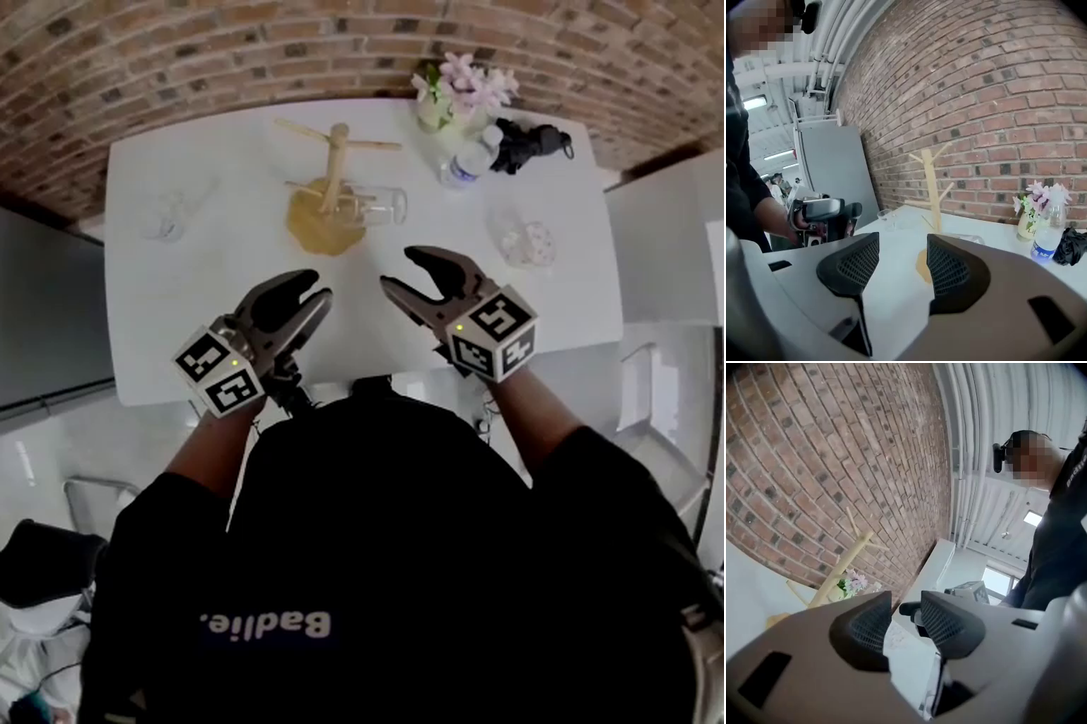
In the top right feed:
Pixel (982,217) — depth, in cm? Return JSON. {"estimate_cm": 43.3}
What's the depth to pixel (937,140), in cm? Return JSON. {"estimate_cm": 49.5}
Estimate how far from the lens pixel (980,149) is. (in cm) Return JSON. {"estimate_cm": 37.7}
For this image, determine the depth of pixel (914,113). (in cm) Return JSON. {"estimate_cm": 53.3}
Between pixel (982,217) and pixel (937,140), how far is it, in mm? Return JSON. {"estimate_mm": 429}
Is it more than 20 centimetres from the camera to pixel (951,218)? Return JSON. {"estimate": true}
